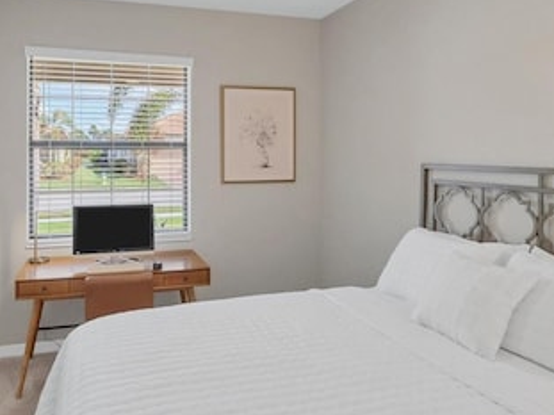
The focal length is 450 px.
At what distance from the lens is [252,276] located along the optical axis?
13.5 feet

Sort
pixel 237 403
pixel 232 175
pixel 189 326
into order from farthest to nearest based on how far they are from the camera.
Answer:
pixel 232 175 → pixel 189 326 → pixel 237 403

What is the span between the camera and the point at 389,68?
134 inches

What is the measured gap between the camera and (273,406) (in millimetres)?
1571

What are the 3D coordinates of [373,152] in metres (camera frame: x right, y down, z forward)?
(0.71, -0.45, 3.63)

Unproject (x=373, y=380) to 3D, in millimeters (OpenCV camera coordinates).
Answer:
(322, 608, 1783)

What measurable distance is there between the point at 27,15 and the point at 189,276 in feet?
7.78

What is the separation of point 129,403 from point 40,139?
257 centimetres

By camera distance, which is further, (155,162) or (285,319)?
(155,162)

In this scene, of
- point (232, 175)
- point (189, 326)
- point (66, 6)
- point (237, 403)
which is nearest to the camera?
point (237, 403)

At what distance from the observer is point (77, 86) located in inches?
133

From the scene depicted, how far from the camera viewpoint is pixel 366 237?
12.4 feet

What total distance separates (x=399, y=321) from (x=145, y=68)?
271 cm

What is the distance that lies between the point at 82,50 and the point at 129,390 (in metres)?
2.74

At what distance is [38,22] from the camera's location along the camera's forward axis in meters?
3.15

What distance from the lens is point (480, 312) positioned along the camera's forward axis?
2.10 metres

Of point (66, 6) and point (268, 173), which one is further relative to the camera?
point (268, 173)

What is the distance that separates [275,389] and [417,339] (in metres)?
0.79

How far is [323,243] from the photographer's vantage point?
434 centimetres

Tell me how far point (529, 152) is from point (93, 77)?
3022mm

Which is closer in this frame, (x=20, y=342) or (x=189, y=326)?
(x=189, y=326)

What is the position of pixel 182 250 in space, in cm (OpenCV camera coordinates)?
(-84, 35, 386)

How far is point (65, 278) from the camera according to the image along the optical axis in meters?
2.93
